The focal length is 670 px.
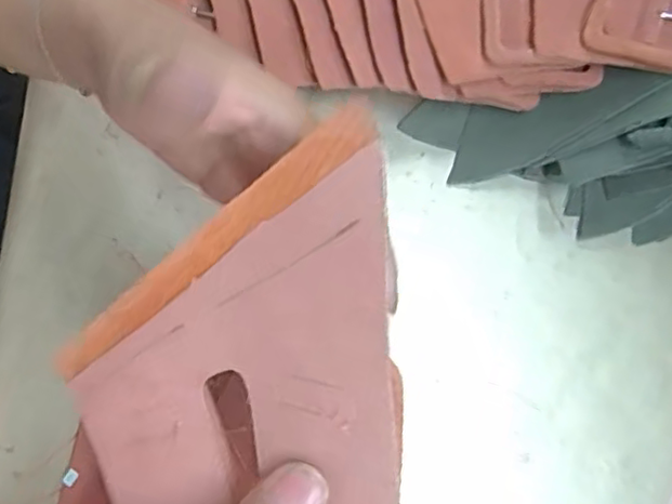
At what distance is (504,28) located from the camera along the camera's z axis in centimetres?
34.1

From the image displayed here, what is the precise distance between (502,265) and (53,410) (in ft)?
0.794

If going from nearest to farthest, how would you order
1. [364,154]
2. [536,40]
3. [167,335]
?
[364,154] → [167,335] → [536,40]

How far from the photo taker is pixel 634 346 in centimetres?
36.7

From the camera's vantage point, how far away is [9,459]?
32.1 cm

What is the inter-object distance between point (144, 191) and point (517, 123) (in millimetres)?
200

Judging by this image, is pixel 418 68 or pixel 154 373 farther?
pixel 418 68

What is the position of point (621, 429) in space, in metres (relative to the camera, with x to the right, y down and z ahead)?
(0.139, 0.088, 0.358)

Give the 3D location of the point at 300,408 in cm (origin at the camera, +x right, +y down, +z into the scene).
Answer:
(-1.1, 4.5, 19.8)

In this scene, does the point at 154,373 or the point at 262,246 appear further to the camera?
the point at 154,373

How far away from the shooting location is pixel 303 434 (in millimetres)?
198

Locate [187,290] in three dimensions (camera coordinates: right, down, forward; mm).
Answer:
(-48, 12, 212)

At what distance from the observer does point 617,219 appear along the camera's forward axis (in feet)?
1.177

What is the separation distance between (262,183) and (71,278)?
0.178m

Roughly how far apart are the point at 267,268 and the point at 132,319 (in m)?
0.056

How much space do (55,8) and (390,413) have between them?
19.3 cm

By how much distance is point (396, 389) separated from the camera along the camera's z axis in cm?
18.3

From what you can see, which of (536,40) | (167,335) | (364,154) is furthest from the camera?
(536,40)

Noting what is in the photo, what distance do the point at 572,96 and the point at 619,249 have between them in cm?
8.5

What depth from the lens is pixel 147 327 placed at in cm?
21.9

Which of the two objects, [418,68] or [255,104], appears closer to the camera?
[255,104]

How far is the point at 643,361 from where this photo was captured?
36.7cm

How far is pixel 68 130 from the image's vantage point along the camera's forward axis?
0.348m
